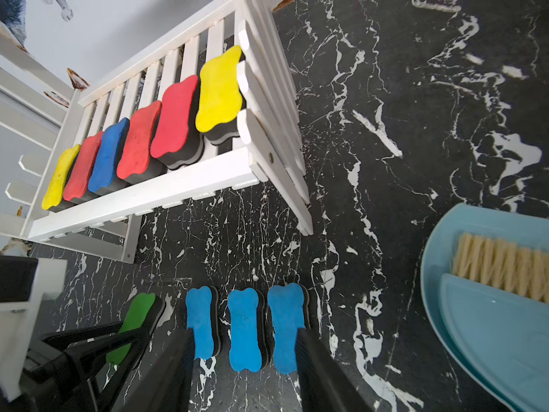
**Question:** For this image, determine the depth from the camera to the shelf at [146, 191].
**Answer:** Somewhere near 6.7 inches.

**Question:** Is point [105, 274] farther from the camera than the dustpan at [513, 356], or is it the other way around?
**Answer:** Point [105, 274] is farther.

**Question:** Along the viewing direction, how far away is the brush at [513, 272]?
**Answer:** That's 7.5 inches.

